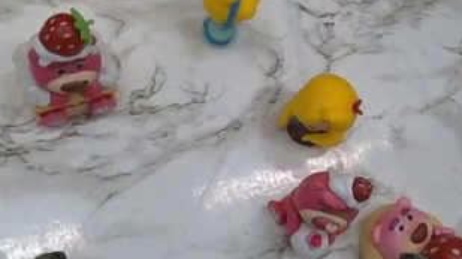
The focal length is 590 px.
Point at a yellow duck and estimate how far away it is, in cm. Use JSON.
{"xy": [319, 116], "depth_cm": 33.0}
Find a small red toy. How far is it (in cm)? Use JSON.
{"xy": [319, 210], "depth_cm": 32.1}
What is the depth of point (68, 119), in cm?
33.6
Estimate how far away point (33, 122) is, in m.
0.337
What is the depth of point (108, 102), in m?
0.338
